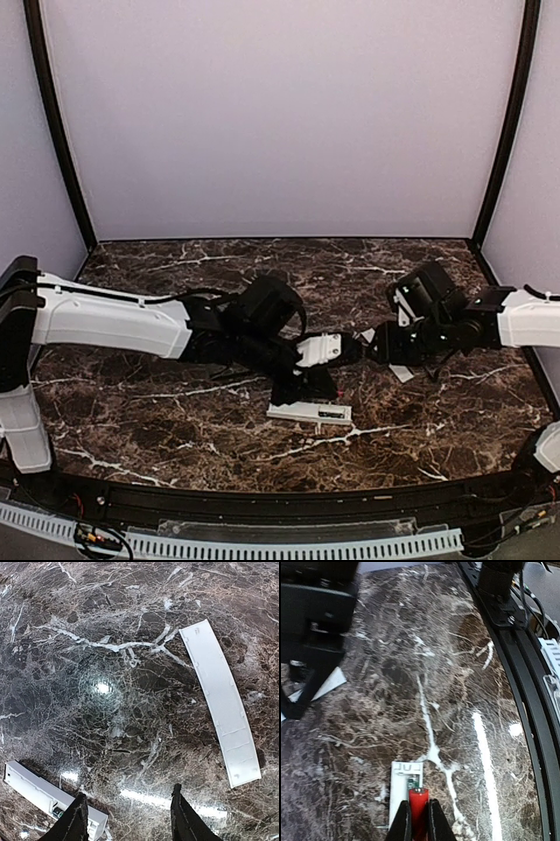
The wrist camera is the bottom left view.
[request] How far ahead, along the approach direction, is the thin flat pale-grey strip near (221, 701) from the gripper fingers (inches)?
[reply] 3.1 in
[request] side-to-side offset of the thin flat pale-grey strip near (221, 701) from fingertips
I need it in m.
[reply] Right 0.078 m
